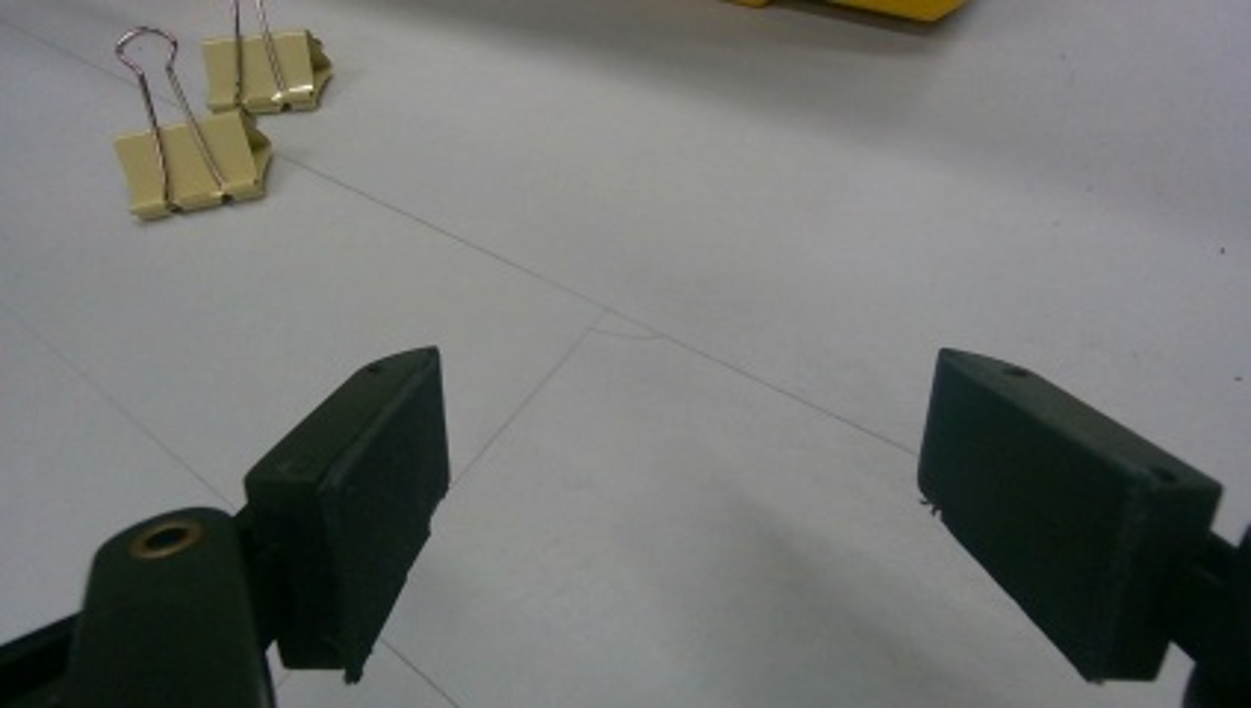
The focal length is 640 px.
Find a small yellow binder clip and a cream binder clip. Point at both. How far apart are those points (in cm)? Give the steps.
Small yellow binder clip: pixel (196, 160), depth ≈ 20.9 cm
Cream binder clip: pixel (267, 66), depth ≈ 24.0 cm
Difference in the image plane ≈ 4.6 cm
Depth difference = 24.0 − 20.9 = 3.1 cm
Total distance = √(difference in the image plane² + depth difference²) = √(4.6² + 3.1²) = 5.5 cm
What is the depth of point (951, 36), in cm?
24.1
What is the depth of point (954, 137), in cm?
20.5
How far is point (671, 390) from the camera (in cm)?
15.7
